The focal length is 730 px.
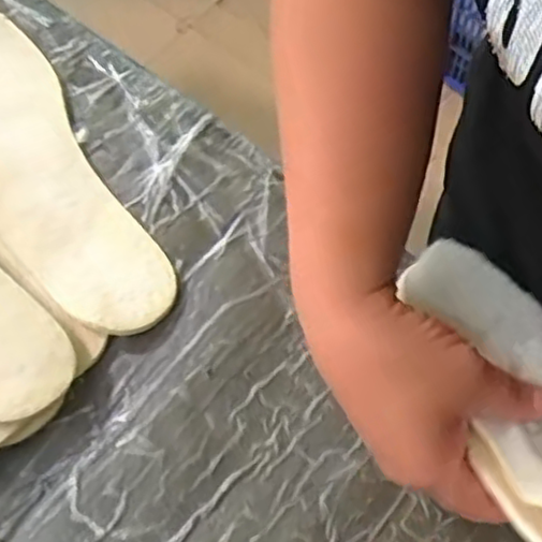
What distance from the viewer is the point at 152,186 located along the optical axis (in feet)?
1.531

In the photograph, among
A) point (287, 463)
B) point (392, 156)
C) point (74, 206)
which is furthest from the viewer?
point (74, 206)

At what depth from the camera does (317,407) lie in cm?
40.4

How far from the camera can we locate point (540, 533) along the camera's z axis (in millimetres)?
310

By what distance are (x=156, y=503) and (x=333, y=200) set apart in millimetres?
189

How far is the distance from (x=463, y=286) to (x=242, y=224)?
0.141 metres

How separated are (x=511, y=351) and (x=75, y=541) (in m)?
0.244

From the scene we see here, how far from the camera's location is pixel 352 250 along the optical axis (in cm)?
31.1

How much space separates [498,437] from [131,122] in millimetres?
304

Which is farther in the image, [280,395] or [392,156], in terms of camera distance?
[280,395]

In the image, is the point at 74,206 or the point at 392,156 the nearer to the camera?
the point at 392,156

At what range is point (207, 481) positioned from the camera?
39.0 cm

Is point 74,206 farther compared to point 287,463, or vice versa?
point 74,206

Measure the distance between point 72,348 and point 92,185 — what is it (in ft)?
0.352

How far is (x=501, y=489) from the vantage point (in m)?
0.317

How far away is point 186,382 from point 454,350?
164mm

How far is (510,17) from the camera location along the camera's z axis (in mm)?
249

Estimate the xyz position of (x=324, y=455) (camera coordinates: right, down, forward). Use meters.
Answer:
(0.029, 0.101, 0.391)

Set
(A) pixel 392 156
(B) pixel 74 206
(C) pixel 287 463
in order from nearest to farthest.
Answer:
(A) pixel 392 156, (C) pixel 287 463, (B) pixel 74 206

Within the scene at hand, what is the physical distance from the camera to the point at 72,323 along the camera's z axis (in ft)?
1.365

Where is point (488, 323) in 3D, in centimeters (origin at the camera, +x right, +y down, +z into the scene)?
(11.4, 2.8, 37.1)

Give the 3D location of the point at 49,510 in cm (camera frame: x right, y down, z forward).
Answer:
(-11.3, 12.5, 38.8)

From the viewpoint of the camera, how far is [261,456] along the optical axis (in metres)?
0.395
